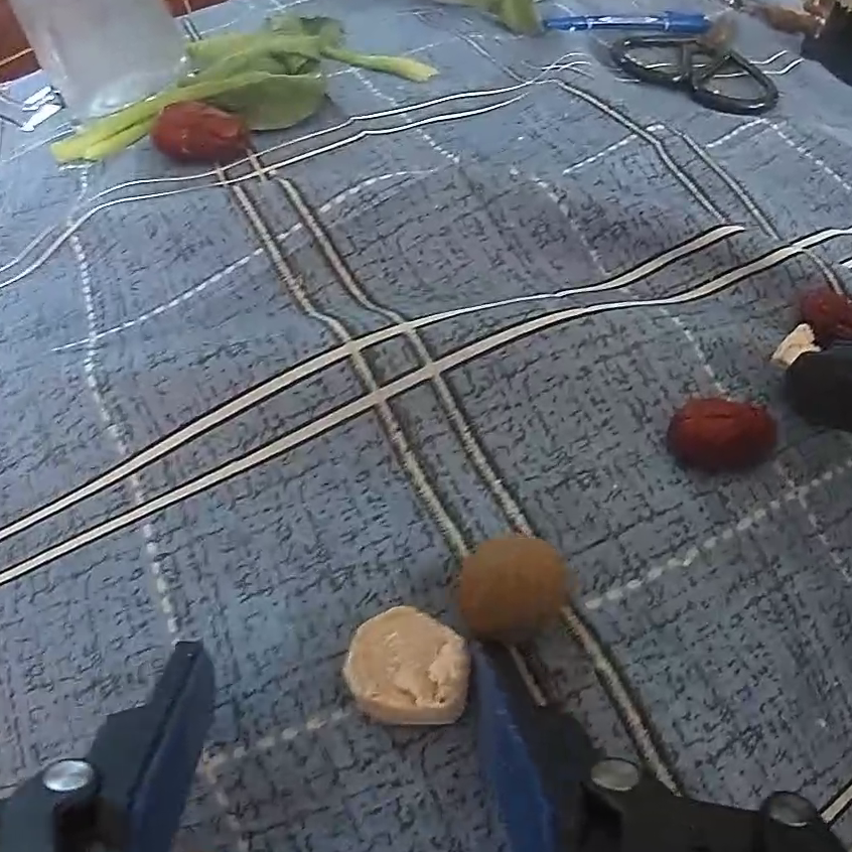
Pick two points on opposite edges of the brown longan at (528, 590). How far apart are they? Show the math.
Actual size ≈ 2.5 cm
Endpoints: (455, 587), (573, 592)
Apparent size = √((573 − 455)² + (592 − 587)²) = 118 px
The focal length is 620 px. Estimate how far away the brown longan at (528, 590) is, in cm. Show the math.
Depth = focal length × actual size ÷ apparent size = 620 × 2.5 ÷ 118 = 13.1 cm
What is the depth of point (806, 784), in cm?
9.5
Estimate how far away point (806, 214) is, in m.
0.17
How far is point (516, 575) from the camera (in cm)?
12.1
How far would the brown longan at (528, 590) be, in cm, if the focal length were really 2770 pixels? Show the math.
Depth = focal length × actual size ÷ apparent size = 2770 × 2.5 ÷ 118 = 58.7 cm
